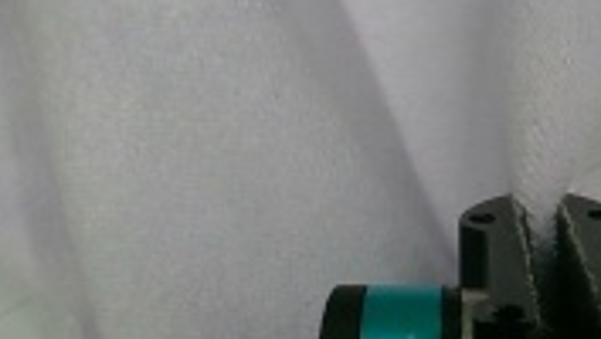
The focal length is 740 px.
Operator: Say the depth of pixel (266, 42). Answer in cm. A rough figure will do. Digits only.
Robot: 18
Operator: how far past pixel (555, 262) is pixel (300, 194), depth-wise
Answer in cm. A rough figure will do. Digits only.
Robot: 6
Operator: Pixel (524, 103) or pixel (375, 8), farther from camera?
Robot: pixel (375, 8)
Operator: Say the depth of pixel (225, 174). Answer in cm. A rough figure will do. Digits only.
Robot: 17
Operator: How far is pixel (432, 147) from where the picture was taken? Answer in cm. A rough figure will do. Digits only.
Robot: 15
